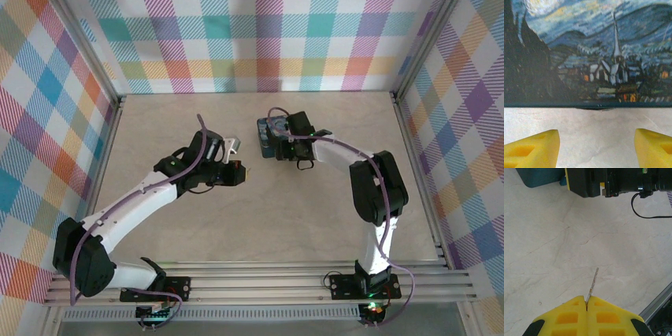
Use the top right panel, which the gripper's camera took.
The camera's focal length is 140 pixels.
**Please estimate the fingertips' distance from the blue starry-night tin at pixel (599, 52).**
Approximately 57 mm.

